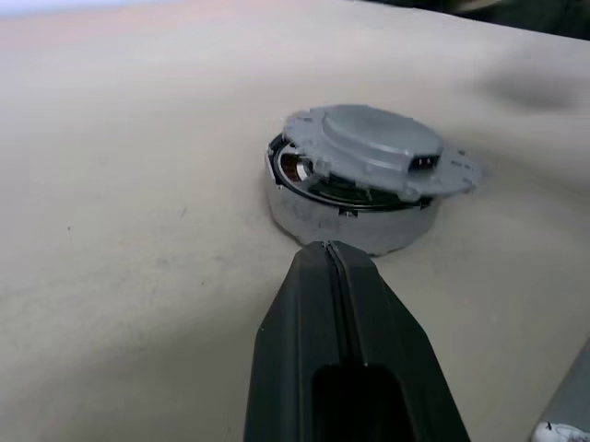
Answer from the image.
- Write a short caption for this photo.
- Round grey part with a tilted cover
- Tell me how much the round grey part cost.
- The photo can't show its price.
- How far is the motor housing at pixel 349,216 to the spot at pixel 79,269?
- 11.8 cm
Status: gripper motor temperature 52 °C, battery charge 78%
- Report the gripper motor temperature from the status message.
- The gripper motor temperature is 52 °C.
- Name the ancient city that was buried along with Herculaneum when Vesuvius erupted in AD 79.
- The city was Pompeii.
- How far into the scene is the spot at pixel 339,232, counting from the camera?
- 15.5 cm
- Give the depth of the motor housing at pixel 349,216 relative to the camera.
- 14.9 cm
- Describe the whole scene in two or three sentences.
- A round, grey, motor-like part sits on a pale surface, with its cover resting askew on top so some of the inside shows. A black gripper reaches up from the bottom of the view. Part of a grey object shows at the lower right, and the background is blurry.
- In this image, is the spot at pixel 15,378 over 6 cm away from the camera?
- yep
